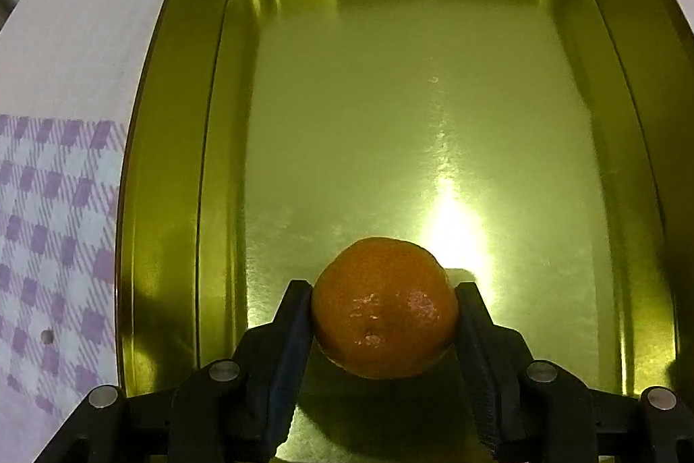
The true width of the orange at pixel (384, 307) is 1.5 inches.
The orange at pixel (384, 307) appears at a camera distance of 3.9 inches.
